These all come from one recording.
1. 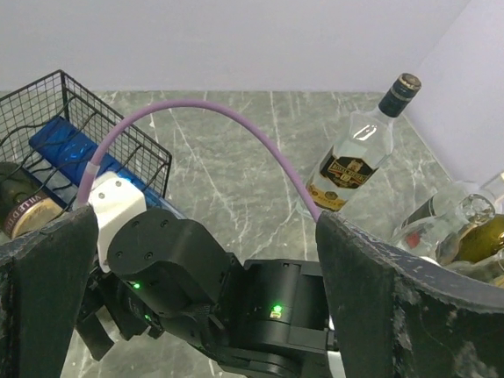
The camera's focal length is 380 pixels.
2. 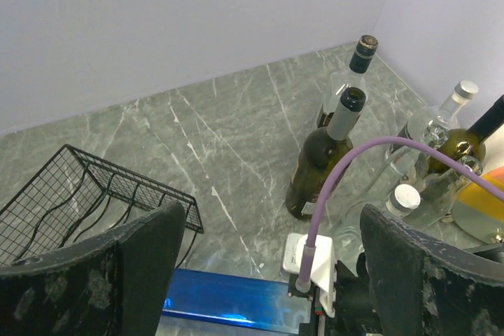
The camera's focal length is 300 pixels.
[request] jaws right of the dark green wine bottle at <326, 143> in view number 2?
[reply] No
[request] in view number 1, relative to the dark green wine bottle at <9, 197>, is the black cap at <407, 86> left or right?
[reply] Right
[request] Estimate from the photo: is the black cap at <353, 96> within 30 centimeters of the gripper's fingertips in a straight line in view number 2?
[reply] Yes
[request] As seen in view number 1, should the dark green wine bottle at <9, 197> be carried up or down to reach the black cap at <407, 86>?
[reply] Up
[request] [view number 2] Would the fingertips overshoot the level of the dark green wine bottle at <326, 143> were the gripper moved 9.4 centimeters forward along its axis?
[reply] No
